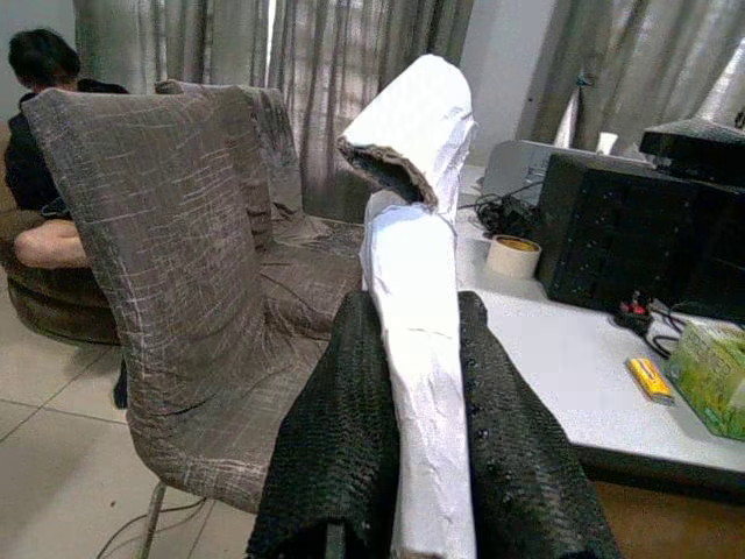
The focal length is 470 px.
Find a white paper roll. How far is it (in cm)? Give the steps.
Position in the image: (513, 256)
Opposite edges: (489, 251), (537, 263)
Size in the image = √((537 − 489)² + (263 − 251)²) = 49 px
True size ≈ 7.9 cm
Depth = focal length × true size / size in the image = 470 × 7.9 / 49 = 75.8 cm
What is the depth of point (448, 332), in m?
0.071
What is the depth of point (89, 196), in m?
0.583
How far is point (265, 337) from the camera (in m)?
1.011
